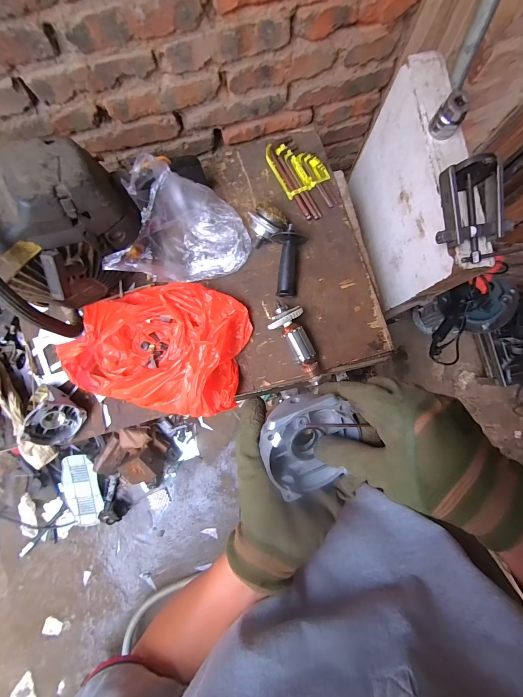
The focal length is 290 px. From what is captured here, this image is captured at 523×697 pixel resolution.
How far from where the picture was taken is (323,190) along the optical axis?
57.0cm

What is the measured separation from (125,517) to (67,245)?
1359 millimetres

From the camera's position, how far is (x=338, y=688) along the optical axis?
19.5cm

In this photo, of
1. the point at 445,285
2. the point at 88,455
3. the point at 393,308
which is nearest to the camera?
the point at 445,285

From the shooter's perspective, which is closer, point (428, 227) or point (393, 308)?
point (428, 227)

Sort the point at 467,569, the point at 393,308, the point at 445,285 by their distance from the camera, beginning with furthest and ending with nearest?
the point at 393,308 → the point at 445,285 → the point at 467,569

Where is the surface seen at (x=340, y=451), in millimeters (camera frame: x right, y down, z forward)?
(66, 86, 243)

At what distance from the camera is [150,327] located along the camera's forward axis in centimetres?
55.7

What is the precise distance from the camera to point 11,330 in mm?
574

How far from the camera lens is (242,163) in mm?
595

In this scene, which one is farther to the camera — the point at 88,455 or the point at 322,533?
the point at 88,455

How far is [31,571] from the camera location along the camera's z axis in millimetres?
1346

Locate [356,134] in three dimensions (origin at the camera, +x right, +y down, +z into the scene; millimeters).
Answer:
(263, -595, 831)

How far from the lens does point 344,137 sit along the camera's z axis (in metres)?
0.828

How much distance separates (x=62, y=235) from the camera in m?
0.431

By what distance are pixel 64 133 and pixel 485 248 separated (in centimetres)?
81.6

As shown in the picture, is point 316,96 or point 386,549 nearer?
point 386,549

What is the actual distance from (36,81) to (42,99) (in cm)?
3.0

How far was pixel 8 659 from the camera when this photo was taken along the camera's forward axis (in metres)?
1.444

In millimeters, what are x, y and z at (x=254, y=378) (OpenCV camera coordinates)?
(-14, 56, 547)

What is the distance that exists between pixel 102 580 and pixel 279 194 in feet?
5.758

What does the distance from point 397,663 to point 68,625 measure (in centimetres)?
186.0

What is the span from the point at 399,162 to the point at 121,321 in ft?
1.854
